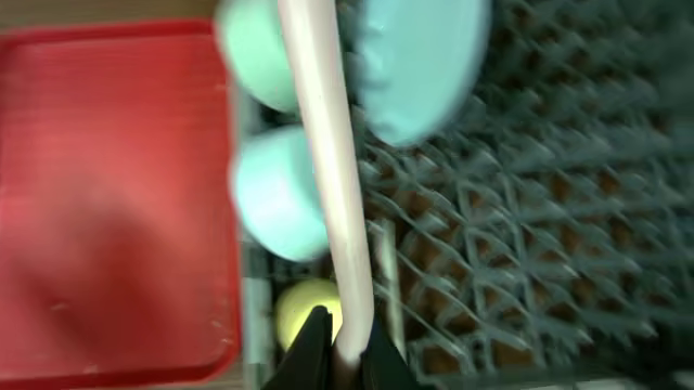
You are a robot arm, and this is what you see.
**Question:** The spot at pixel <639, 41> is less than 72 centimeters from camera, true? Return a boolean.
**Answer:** true

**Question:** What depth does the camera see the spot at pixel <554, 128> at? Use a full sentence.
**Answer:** The distance from the camera to the spot at pixel <554, 128> is 39.3 centimeters.

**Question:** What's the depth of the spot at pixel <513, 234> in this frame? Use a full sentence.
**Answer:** From where the picture was taken, the spot at pixel <513, 234> is about 37.5 centimeters away.

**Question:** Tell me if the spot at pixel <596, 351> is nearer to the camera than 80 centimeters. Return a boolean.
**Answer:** true

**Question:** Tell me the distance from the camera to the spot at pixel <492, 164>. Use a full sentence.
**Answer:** The spot at pixel <492, 164> sits 38.8 centimeters from the camera.

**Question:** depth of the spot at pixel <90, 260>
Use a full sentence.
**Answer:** The spot at pixel <90, 260> has a depth from the camera of 38.2 centimeters.

